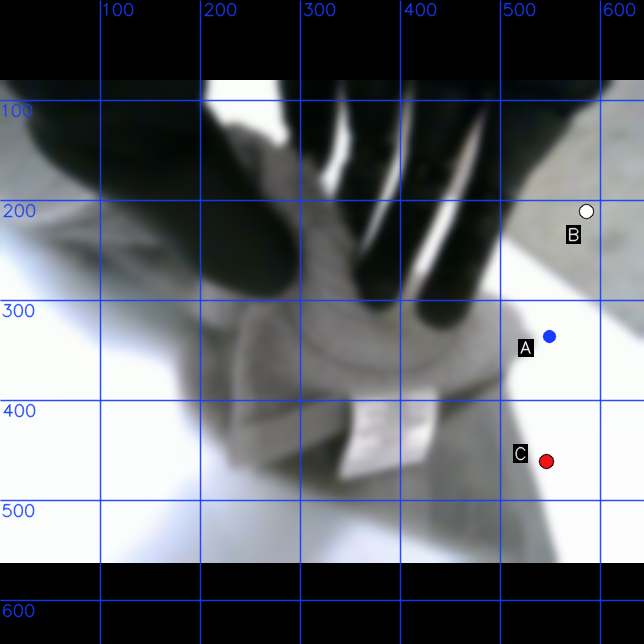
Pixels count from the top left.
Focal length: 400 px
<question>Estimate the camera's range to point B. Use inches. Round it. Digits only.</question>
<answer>20</answer>
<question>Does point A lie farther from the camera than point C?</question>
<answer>yes</answer>
